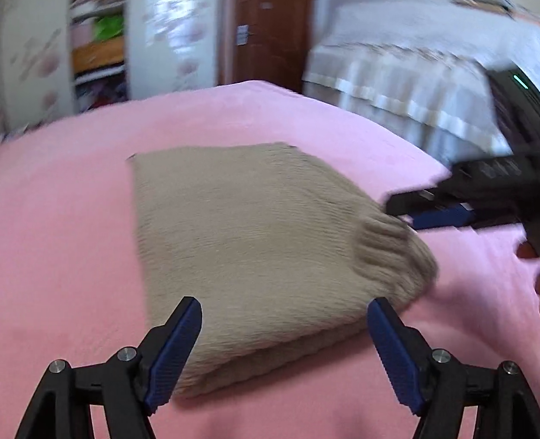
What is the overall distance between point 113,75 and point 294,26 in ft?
6.009

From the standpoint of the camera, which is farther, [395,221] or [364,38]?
[364,38]

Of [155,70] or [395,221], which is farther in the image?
[155,70]

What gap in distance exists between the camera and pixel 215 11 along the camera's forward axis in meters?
1.495

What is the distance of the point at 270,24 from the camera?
7.117 feet

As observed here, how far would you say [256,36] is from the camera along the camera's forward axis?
2202 mm

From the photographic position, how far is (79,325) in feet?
0.616

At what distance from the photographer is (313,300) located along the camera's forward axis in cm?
17.7

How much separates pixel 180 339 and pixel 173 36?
2.064 meters

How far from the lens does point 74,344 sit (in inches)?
6.76

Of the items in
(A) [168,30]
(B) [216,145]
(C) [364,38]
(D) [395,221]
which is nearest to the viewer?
(D) [395,221]

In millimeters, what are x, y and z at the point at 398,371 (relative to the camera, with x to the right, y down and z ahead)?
(44, 52, 74)

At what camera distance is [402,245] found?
0.211m

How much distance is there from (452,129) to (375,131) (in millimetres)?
549

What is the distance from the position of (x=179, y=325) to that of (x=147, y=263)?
0.519ft

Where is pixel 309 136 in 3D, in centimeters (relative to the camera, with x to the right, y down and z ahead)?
(8.4, -18.1, 56.0)

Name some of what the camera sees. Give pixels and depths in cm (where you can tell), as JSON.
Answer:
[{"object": "wardrobe", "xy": [101, 25]}, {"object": "brown door", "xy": [270, 12], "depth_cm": 209.0}, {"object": "beige knitted sweater", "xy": [248, 237], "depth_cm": 24.0}, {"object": "pink bed cover", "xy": [45, 250]}, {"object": "white cover", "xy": [434, 56], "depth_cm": 87.7}]

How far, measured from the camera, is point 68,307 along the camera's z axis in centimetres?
20.2
